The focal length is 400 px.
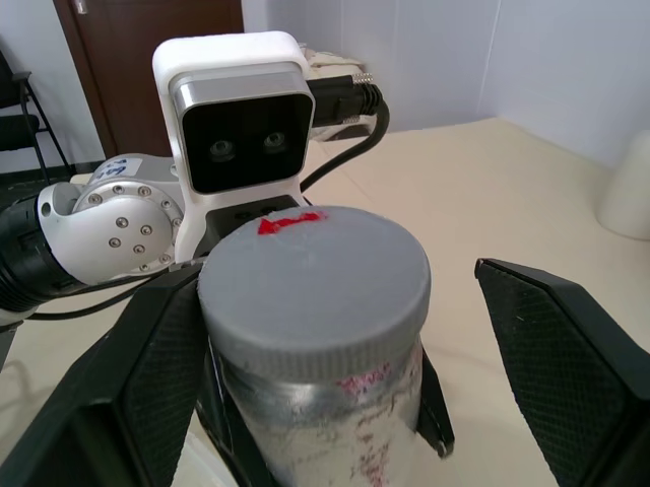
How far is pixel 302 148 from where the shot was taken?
0.14 m

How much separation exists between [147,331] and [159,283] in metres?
0.01

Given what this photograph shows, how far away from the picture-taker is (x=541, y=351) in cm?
7.5

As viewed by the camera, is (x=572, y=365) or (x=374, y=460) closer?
(x=572, y=365)

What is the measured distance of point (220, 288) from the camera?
0.08 meters

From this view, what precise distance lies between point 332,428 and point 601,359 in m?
0.05

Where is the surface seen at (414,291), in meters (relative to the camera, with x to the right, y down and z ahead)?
(0.019, 0.010, 0.080)

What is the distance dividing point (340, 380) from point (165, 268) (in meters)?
0.19

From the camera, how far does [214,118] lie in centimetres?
11.6

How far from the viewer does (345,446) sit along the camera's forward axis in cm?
8.5

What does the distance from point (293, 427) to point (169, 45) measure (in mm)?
111

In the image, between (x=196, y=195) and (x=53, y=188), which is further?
(x=53, y=188)

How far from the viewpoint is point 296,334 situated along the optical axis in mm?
71

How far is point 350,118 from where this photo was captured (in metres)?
0.15

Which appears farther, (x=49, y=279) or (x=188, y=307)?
(x=49, y=279)

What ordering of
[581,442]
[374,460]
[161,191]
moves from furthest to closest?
1. [161,191]
2. [374,460]
3. [581,442]

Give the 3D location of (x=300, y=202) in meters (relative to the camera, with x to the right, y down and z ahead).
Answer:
(-0.008, -0.017, 0.164)

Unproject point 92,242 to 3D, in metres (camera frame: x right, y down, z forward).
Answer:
(-0.116, 0.000, 0.203)

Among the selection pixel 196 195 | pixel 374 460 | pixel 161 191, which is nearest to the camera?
pixel 374 460

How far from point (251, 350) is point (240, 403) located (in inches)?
0.86

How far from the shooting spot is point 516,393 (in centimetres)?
8.4

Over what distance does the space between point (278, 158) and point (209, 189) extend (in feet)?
0.09

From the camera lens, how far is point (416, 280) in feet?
0.27
